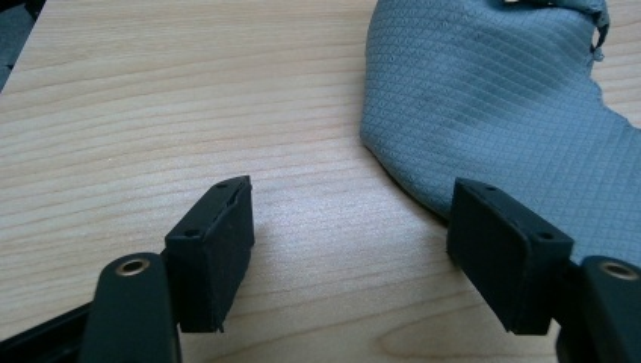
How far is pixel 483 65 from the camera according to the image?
0.12 meters

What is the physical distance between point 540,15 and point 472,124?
4.3 centimetres

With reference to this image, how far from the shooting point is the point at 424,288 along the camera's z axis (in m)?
0.10

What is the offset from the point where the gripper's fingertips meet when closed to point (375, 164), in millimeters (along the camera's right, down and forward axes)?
(11, -14, 12)

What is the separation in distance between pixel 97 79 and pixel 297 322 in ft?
0.45

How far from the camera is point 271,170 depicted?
123 mm

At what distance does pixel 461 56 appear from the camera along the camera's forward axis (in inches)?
4.54

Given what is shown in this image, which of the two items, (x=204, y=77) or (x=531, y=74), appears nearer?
(x=531, y=74)

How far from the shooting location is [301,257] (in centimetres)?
10.7

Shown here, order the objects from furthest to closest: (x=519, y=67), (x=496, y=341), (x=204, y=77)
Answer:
(x=204, y=77) → (x=519, y=67) → (x=496, y=341)

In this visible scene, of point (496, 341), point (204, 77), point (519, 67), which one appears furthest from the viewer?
point (204, 77)

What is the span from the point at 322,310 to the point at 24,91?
0.513 ft

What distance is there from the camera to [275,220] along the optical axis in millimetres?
113

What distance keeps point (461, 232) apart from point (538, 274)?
2.5cm

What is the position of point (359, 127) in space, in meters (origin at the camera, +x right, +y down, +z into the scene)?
(0.015, -0.022, 0.132)

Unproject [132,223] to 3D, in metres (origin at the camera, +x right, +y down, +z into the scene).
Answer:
(-0.064, 0.014, 0.112)

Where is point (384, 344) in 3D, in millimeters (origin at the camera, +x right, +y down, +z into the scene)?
(18, 47, 94)

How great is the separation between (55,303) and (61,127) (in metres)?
0.07

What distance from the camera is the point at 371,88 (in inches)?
4.99

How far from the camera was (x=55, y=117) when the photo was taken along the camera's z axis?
0.13 m

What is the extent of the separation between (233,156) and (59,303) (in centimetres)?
7.0

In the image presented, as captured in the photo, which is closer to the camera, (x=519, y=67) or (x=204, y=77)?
(x=519, y=67)

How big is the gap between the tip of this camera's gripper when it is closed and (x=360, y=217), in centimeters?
0.6

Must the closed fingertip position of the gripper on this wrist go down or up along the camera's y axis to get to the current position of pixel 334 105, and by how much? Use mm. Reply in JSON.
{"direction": "up", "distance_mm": 39}

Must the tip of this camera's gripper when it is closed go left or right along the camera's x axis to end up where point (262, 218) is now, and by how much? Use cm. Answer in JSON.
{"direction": "left", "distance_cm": 3.0}

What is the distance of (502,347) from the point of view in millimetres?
94
